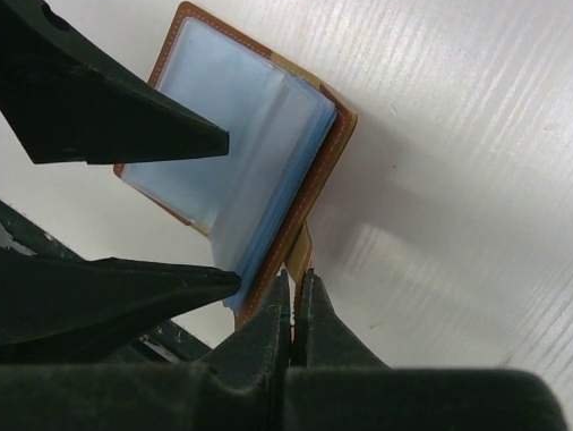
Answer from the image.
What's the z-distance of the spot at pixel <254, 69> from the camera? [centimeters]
Estimated at 21.7 cm.

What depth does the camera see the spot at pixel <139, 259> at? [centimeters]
27.7 cm from the camera.

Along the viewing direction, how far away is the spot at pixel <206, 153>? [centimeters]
It's 20.1 cm away.

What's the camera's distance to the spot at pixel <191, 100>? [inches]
Looks like 9.1 in.

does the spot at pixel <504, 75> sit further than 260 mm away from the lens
no

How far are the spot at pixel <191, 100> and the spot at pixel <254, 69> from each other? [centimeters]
Approximately 3.7 cm.

